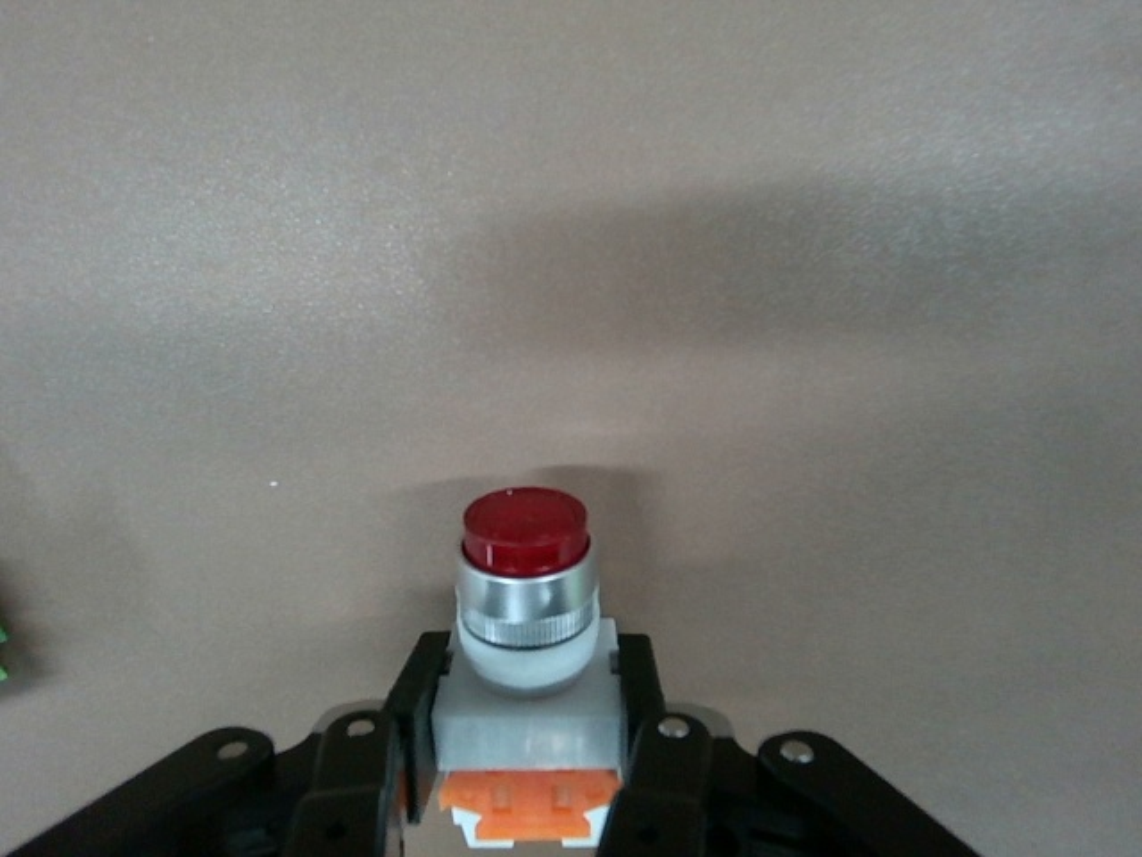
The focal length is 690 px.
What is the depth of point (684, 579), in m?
0.163
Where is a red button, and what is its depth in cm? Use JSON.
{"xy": [521, 531], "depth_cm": 12.9}
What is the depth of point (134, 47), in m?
0.136
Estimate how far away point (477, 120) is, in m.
0.139
